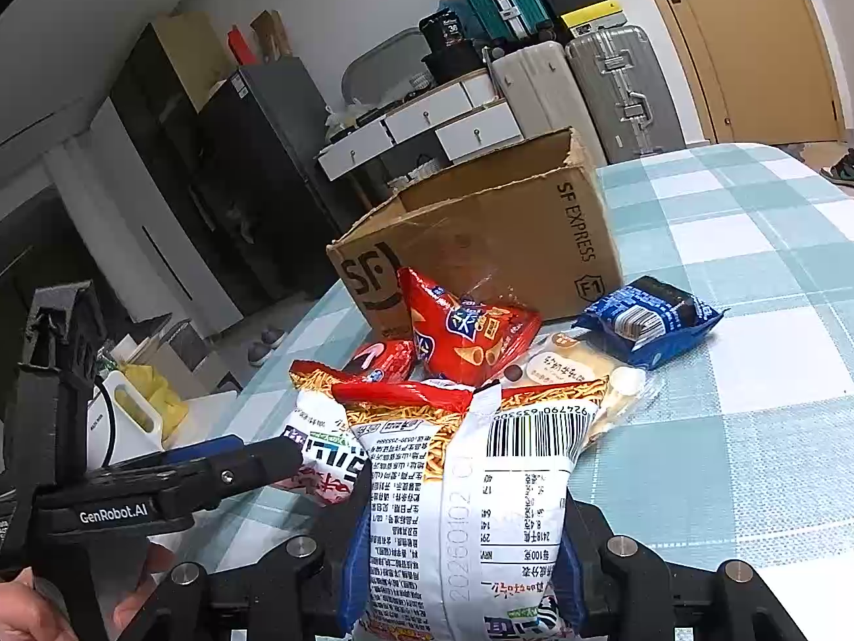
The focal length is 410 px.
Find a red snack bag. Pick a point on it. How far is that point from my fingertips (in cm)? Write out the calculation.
Where the fingertips would meet: pixel (463, 484), depth ≈ 12.9 cm
Red snack bag: pixel (464, 339), depth ≈ 26.1 cm
Ahead = object depth - fingertip depth = 26.1 - 12.9 = 13.2 cm
Right of the fingertips ≈ 0.2 cm
Down from the fingertips ≈ -5.8 cm
Distance = sqrt(ahead^2 + right^2 + down^2) = sqrt(13.2^2 + 0.2^2 + (-5.8)^2) = 14.4 cm
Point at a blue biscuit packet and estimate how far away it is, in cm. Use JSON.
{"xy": [651, 322], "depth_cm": 20.4}
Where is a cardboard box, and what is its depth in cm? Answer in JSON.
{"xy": [508, 226], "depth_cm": 25.5}
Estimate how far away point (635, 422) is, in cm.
19.9
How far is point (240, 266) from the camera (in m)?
2.711
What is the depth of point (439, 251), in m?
0.283
